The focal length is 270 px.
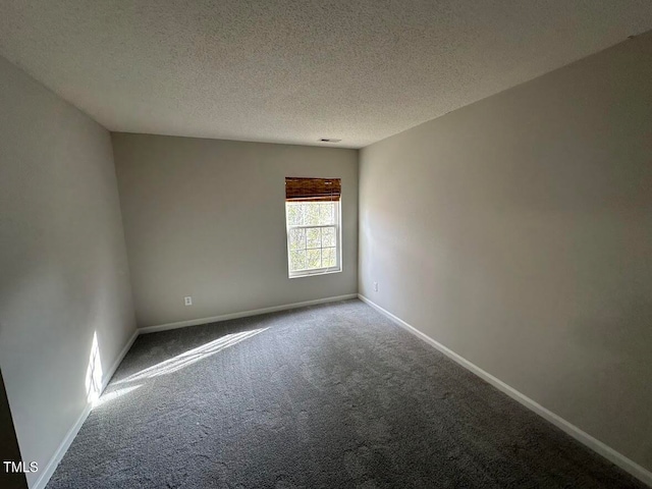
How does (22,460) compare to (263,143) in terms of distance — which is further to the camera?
(263,143)

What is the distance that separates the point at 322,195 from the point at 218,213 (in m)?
1.46

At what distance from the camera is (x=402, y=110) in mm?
2436

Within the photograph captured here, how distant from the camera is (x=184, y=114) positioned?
7.97 feet

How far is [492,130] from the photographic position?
7.13 feet

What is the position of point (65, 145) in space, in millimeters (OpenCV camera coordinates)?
(-1927, -735, 2021)

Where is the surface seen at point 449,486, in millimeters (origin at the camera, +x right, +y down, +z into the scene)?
(680, 1329, 1499)

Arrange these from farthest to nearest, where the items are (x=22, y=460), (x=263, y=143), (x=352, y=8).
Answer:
(x=263, y=143) > (x=22, y=460) > (x=352, y=8)

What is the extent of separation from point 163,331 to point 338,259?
8.36 feet

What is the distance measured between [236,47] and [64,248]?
178 cm

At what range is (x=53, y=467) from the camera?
1.61 m

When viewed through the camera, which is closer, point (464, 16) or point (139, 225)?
point (464, 16)

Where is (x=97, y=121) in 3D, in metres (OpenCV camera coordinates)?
(-2.18, -1.17, 2.61)

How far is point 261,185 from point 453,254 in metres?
2.48

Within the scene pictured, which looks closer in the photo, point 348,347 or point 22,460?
point 22,460

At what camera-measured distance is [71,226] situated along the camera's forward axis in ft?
6.61

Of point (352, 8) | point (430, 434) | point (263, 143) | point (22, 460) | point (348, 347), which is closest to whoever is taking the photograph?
point (352, 8)

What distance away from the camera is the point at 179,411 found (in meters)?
2.08

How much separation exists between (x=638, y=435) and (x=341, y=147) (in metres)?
3.80

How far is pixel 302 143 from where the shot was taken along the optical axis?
3.67 m

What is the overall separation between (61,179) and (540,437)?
370 cm

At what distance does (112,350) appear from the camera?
2596mm

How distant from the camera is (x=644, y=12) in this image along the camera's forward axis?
121 cm
